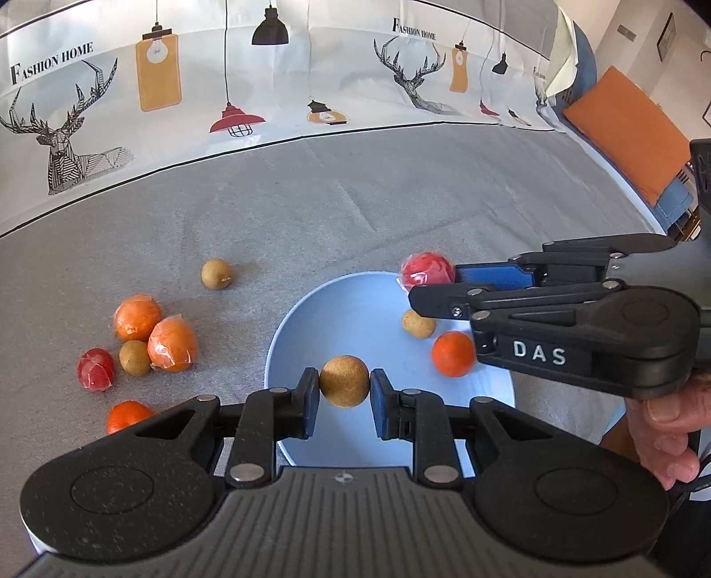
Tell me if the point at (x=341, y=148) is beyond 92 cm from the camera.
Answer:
No
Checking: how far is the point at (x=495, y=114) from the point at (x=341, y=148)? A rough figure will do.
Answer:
approx 55 cm
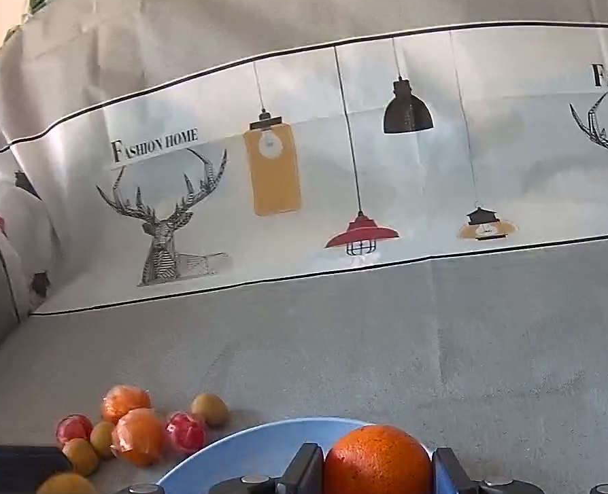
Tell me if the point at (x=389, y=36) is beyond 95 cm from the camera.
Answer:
No
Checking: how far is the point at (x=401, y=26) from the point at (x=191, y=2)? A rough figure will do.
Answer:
approx 27 cm
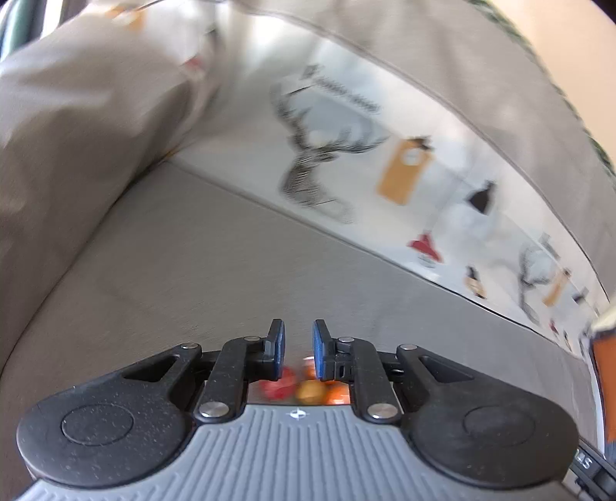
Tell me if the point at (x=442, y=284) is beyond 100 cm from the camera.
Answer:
No
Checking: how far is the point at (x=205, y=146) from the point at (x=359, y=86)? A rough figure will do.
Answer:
approx 26 cm
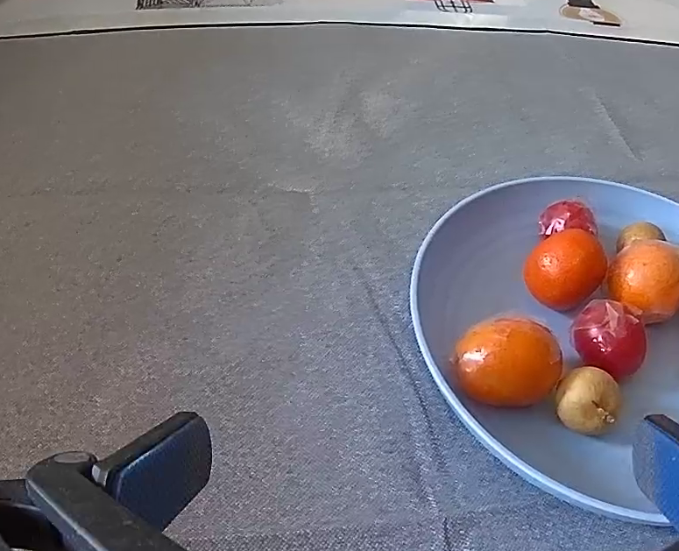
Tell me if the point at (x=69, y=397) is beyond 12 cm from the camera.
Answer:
Yes
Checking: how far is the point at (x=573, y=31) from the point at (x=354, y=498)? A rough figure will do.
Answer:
approx 47 cm
